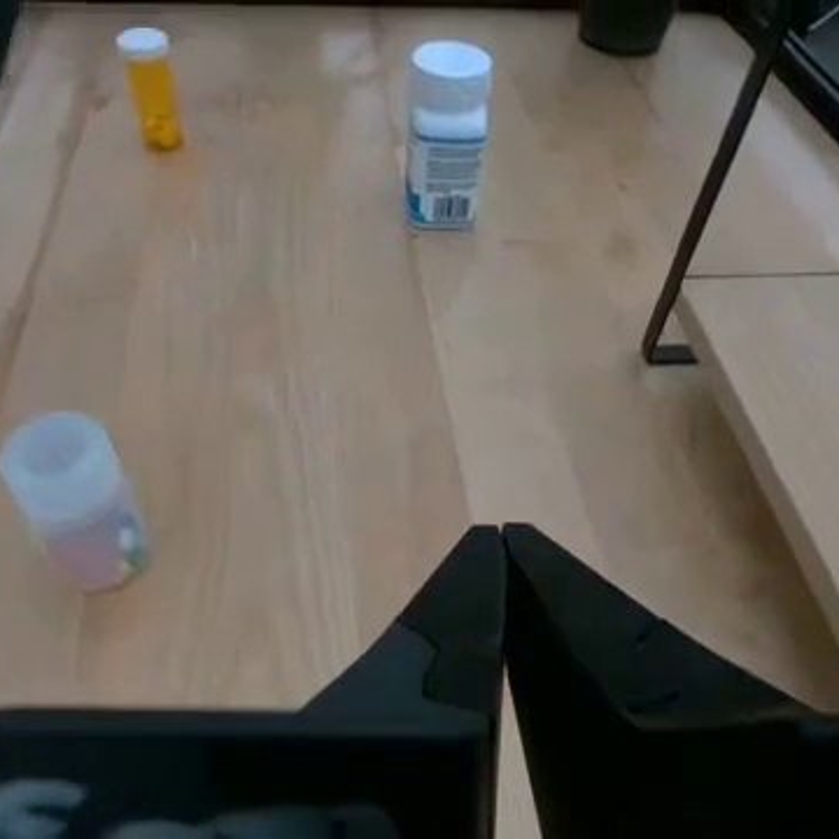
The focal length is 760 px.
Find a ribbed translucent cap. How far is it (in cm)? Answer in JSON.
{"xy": [57, 455], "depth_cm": 22.6}
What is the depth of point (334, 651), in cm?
25.5
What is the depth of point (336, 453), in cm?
30.8
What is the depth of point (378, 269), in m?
0.385
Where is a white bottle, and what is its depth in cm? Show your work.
Location: (450, 66)
Endpoints: (410, 132), (485, 136)
Span in the image = sqrt((485 - 410)^2 + (136 - 132)^2) = 75 px
True span ≈ 3.7 cm
Depth = focal length * true span / span in the image = 760 * 3.7 / 75 = 37.5 cm
